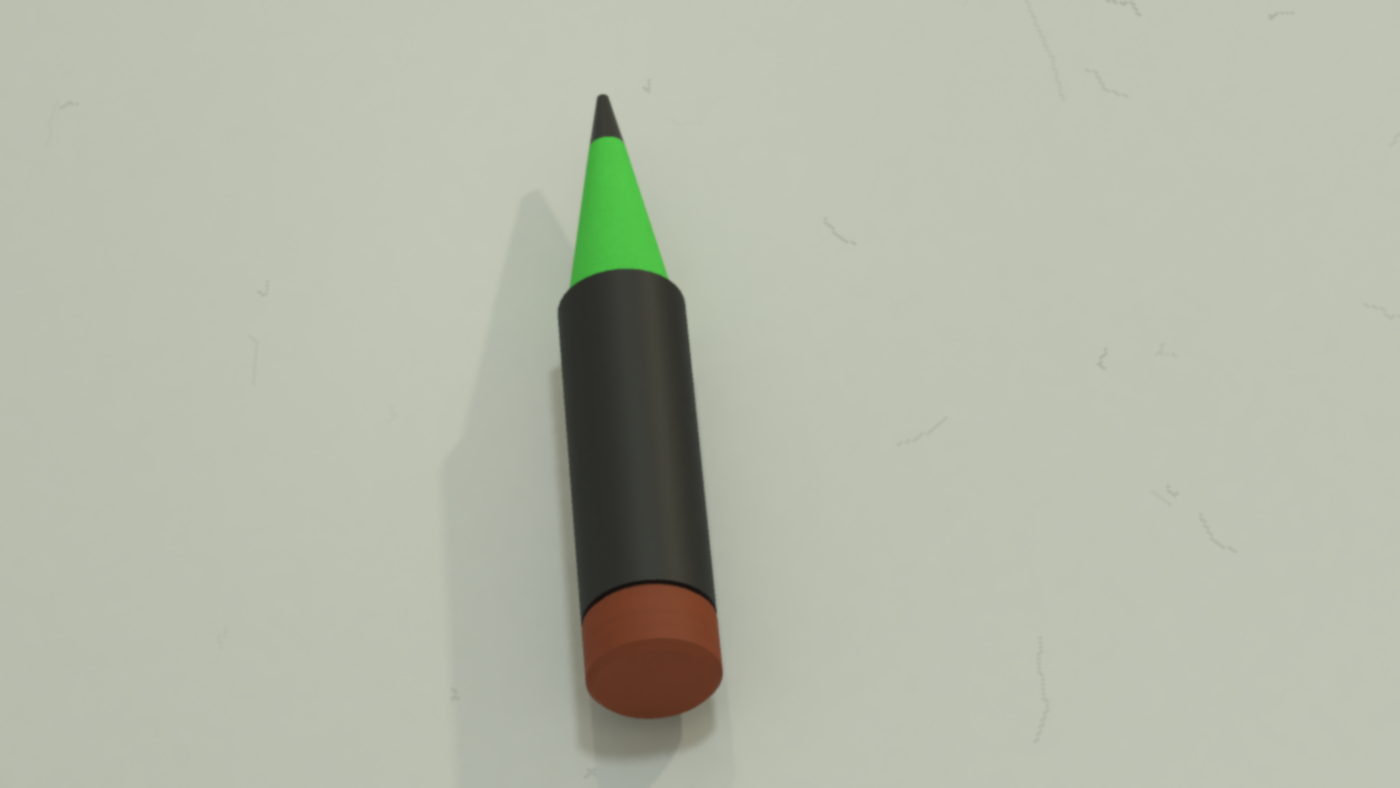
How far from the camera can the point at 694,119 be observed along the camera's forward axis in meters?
0.59

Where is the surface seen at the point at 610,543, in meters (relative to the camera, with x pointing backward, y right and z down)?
(-0.519, -0.011, 0.019)

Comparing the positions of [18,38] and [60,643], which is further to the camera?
[18,38]

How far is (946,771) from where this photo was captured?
1.691ft

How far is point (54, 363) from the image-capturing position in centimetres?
56.3

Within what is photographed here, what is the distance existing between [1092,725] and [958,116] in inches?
4.17

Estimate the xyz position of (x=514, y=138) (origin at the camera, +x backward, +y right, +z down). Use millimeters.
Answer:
(-585, -27, -37)

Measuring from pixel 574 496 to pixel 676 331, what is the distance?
1.13 inches

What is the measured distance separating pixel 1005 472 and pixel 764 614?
0.04m

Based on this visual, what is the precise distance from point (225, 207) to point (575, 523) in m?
0.08

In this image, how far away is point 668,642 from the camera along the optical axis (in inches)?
20.04

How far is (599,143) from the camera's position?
1.865ft

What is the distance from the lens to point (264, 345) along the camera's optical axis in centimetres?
56.3

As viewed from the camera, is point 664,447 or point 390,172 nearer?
point 664,447

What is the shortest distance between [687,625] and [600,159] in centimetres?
8.3

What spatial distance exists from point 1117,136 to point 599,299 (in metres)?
0.09

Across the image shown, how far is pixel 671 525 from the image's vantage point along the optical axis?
1.708 feet

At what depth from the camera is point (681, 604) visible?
51.3 centimetres

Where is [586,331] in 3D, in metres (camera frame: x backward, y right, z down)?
(-0.542, -0.015, -0.008)

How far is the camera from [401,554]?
540 millimetres
